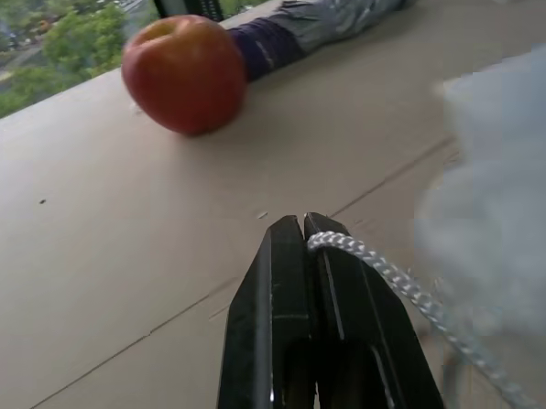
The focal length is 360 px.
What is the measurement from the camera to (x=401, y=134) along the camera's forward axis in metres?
0.212

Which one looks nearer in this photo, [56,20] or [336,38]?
[336,38]

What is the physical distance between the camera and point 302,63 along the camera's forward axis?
1.094ft

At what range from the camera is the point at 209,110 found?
0.260m

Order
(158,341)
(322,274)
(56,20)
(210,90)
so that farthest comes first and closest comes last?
(56,20) > (210,90) > (158,341) > (322,274)

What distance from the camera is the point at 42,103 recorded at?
436 millimetres

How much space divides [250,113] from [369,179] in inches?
5.09

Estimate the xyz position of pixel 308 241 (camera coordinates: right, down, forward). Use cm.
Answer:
(0.8, 0.8, 7.8)

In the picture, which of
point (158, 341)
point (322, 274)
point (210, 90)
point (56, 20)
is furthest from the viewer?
point (56, 20)

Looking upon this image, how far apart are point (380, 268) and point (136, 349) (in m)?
0.124

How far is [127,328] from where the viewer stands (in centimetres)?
16.1

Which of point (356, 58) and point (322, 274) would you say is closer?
point (322, 274)

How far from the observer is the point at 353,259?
0.233 ft

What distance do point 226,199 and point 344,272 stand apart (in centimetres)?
14.9

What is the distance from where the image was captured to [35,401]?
0.146 metres

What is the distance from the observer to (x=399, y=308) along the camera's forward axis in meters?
0.064

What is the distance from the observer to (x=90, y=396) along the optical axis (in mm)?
141

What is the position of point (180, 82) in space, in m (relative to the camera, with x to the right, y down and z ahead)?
(-0.063, -0.082, 0.240)

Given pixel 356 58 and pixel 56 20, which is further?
pixel 56 20

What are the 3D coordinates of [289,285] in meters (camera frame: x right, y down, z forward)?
(0.003, 0.015, 0.065)

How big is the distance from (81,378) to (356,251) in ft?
0.460

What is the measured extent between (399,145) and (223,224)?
0.358 feet

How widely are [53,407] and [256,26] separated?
27.9cm
